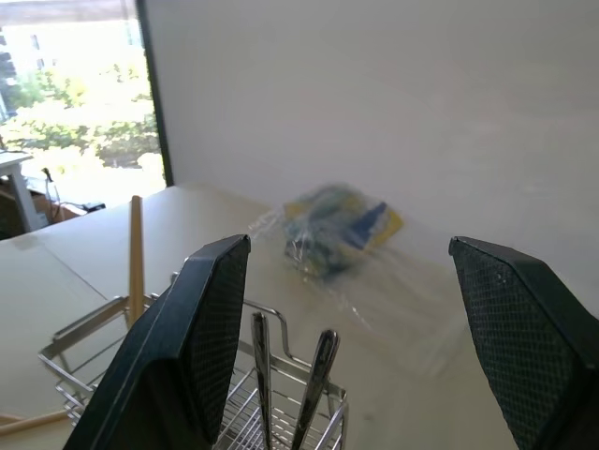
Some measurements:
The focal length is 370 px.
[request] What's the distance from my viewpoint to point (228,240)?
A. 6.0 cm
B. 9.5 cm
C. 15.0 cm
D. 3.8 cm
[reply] B
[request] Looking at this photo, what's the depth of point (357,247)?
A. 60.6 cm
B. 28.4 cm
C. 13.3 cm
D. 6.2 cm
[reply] A
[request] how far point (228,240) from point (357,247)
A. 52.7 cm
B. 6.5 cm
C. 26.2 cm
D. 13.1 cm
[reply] A
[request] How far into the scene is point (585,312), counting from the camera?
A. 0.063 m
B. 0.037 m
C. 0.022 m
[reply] A
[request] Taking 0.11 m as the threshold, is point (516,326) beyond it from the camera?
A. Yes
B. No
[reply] B
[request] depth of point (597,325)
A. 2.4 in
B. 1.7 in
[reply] A
